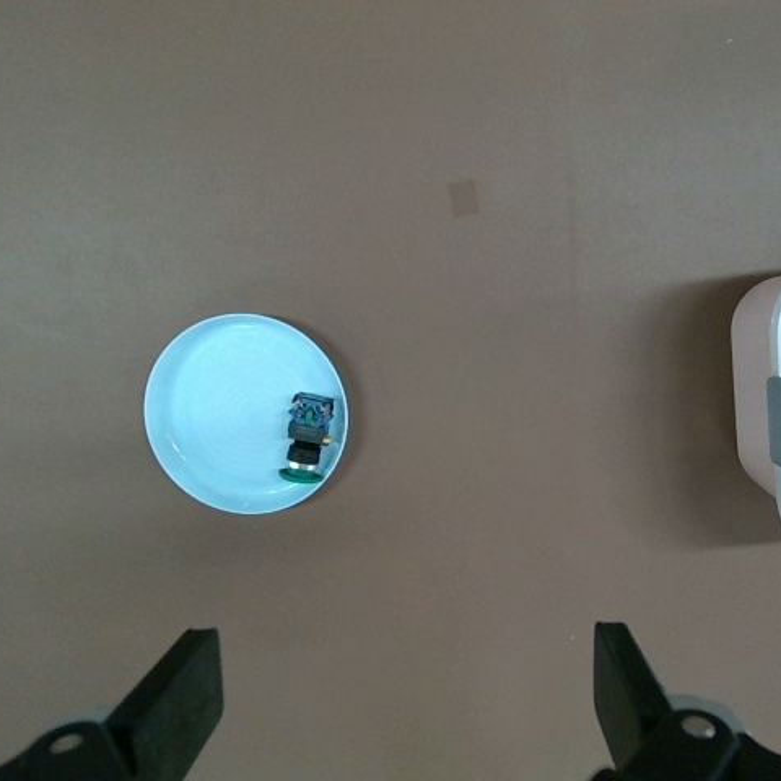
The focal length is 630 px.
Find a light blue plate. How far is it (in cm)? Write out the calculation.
Pixel: (202, 422)
Edge pixels: (143, 414), (347, 414)
Size in the image = 347 − 143 = 204 px
Actual size ≈ 18.4 cm
Distance = focal length × actual size / size in the image = 630 × 18.4 / 204 = 56.8 cm
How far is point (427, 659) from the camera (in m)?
0.623
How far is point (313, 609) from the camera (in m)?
0.615
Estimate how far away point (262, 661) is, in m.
0.623
